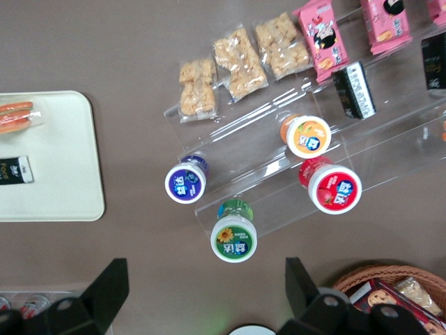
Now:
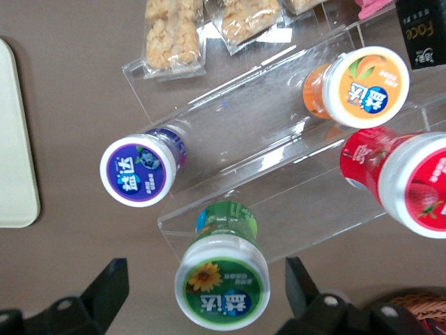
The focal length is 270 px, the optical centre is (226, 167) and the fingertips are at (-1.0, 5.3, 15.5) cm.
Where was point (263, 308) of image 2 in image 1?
[254, 250]
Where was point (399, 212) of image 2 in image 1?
[315, 202]
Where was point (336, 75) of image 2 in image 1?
[292, 130]
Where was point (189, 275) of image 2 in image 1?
[218, 234]
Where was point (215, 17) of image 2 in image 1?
[225, 80]
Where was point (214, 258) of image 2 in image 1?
[229, 225]
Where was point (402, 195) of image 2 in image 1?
[315, 194]
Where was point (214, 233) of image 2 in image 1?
[229, 215]
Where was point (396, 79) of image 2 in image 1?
[323, 133]
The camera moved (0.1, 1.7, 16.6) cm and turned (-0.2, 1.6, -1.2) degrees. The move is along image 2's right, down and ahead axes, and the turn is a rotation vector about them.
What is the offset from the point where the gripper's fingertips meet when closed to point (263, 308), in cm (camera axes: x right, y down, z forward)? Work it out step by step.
Same point in image 1: (254, 250)
Lens distortion: small
Without the rotation = (254, 250) rotated by (0.2, -1.6, 1.2) degrees = (245, 249)
Shift in y = 249 - 308 = -59 px
Pixels from centre = 249 - 167 = 82 px
Depth = (focal length · move down - pixels from centre · move ahead) / shift = (270 · 1.7 - 82 · 16.6) / (-59) = (459 - 1361.2) / (-59) = -902.2 / (-59) = 15.3 cm
Right of the camera ≈ 2.2 cm
Down from the camera ≈ 8.1 cm
From the fingertips = (right, down, depth) - fingertips = (2.2, 8.1, 15.3) - (-1.0, 5.3, 15.5) = (3.2, 2.8, -0.2) cm
Between the fingers? no
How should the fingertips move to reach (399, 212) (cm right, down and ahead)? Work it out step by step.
Same point in image 1: (315, 202)
Lens distortion: small
Without the rotation = (315, 202) rotated by (0.2, -1.6, 1.2) degrees = (306, 203)
Shift in x = 306 - 399 = -93 px
Pixels from centre = 306 - 226 = 80 px
Depth = (focal length · move right - pixels from centre · move ahead) / shift = (270 · 0.1 - 80 · 16.6) / (-93) = (27 - 1328) / (-93) = -1301 / (-93) = 14.0 cm
Right of the camera = (x - centre x) · depth / focal length = (399 - 226) · 14.0 / 270 = 9.0 cm
Down from the camera = (y - centre y) · depth / focal length = (212 - 167) · 14.0 / 270 = 2.3 cm
From the fingertips = (right, down, depth) - fingertips = (9.0, 2.3, 14.0) - (-1.0, 5.3, 15.5) = (10.0, -3.0, -1.5) cm
Between the fingers? no
